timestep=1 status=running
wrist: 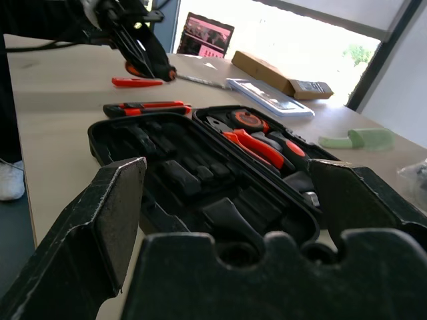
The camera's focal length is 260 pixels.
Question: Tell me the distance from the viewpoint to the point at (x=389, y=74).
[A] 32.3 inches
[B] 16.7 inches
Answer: [A]

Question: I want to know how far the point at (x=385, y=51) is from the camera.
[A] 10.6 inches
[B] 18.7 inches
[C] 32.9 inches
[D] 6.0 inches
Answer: [C]

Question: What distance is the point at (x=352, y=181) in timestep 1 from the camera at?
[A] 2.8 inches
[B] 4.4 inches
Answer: [A]

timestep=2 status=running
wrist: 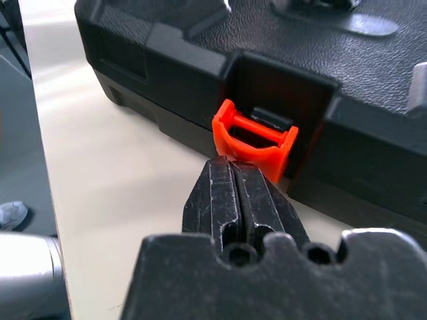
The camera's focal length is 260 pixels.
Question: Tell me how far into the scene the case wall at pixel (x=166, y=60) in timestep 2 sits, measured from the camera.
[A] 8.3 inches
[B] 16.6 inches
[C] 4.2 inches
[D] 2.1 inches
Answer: [C]

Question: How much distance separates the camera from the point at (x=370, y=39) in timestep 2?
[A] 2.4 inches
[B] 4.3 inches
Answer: [B]

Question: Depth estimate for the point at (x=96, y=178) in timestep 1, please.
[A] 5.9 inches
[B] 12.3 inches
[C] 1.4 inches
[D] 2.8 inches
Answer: [D]

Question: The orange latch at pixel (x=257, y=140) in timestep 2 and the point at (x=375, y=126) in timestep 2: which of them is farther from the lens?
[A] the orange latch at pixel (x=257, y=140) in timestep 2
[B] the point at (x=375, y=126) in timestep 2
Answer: [A]

